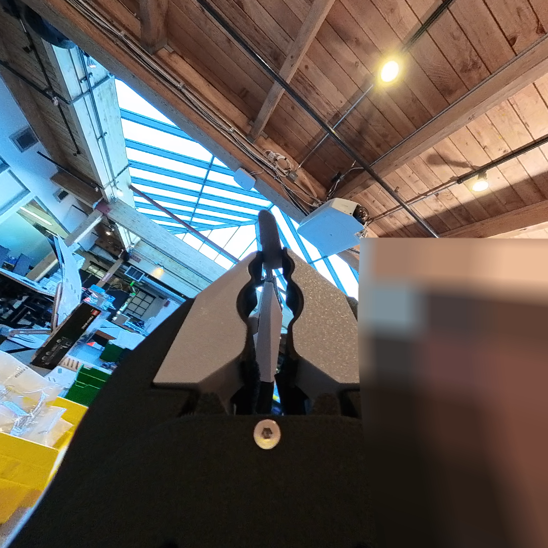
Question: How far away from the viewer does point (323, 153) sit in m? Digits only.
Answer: 2.67

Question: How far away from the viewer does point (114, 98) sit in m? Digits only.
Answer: 3.99

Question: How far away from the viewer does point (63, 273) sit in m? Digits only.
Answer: 1.09

